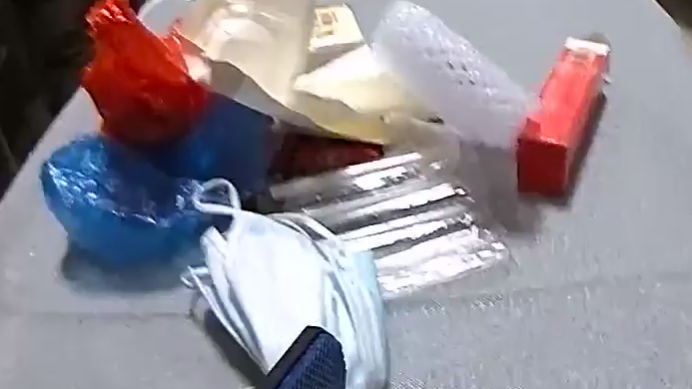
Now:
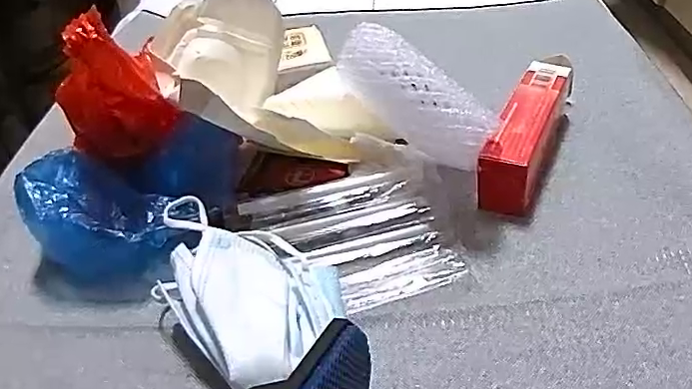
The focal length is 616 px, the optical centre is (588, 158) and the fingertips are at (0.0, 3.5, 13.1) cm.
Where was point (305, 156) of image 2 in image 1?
[339, 136]
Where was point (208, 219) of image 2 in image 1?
[240, 203]
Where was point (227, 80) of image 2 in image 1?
[258, 60]
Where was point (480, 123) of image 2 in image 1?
[518, 102]
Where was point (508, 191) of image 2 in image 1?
[548, 171]
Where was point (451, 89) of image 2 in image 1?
[488, 68]
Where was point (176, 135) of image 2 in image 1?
[206, 117]
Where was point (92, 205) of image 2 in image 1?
[120, 191]
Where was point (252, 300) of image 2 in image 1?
[286, 286]
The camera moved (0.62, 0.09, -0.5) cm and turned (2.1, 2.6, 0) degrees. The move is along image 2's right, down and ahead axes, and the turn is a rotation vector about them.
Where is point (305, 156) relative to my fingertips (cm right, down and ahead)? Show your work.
In image 1: (339, 136)
Lens distortion: too large to triangulate
Depth by eye ≈ 29.0 cm
Right of the camera ≈ -14.4 cm
Down from the camera ≈ -0.1 cm
Offset = (right, down, depth) - fingertips = (-14.4, -0.1, 29.0) - (0.0, 3.5, 13.1) = (-14.4, -3.6, 15.9) cm
If I closed now, would that point be between the fingertips? no
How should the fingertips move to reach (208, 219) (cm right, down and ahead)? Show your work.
In image 1: (240, 203)
Lens distortion: too large to triangulate
Depth by eye ≈ 24.3 cm
Right of the camera ≈ -17.5 cm
Down from the camera ≈ 2.8 cm
Offset = (right, down, depth) - fingertips = (-17.5, 2.8, 24.3) - (0.0, 3.5, 13.1) = (-17.5, -0.7, 11.2) cm
If I closed now, would that point be between the fingertips? no
